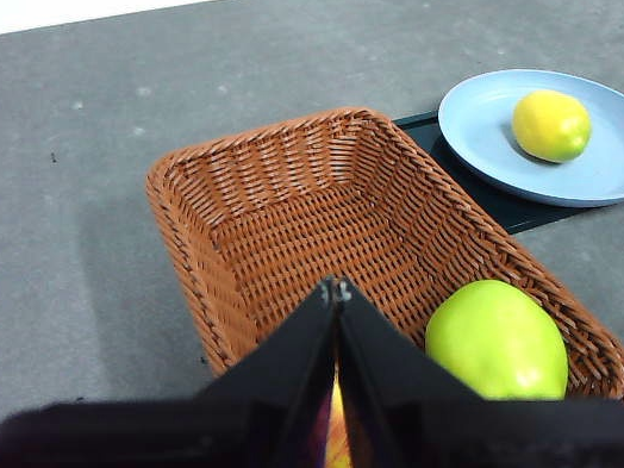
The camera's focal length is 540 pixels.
Q1. To set a sponge in the same half of the image as the lemon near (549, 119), should the robot put it in the left or right half?
A1. Right.

Q2. Suppose a half-photo thumbnail must include the lemon. Which half, right or left, should it show?
A2. Right.

Q3. Pulled directly away from the camera, would the green apple lead the way ahead of the lemon?
A3. No.

Q4. A laser rangefinder at the camera fires one pulse that strikes both the lemon and the green apple. Does the reflection off the lemon come back earlier?
A4. No.

